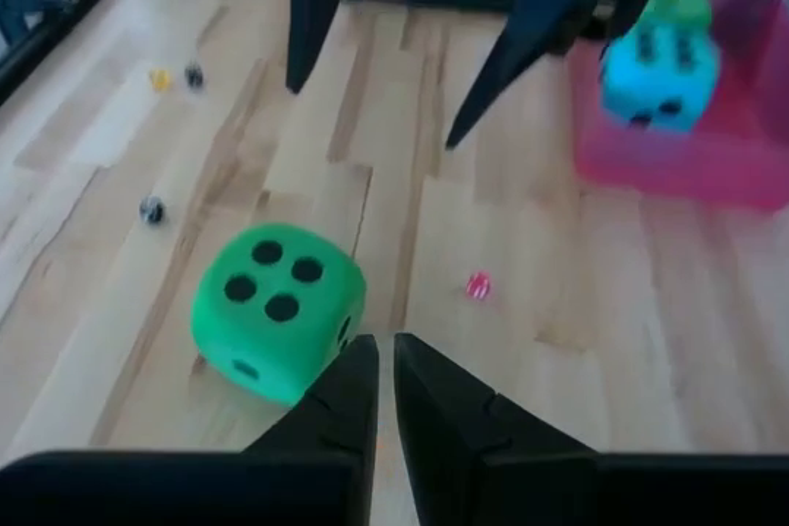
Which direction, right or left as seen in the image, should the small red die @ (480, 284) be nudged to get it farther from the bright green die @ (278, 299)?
right
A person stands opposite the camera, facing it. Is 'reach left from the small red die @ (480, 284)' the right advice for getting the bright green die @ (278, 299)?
no
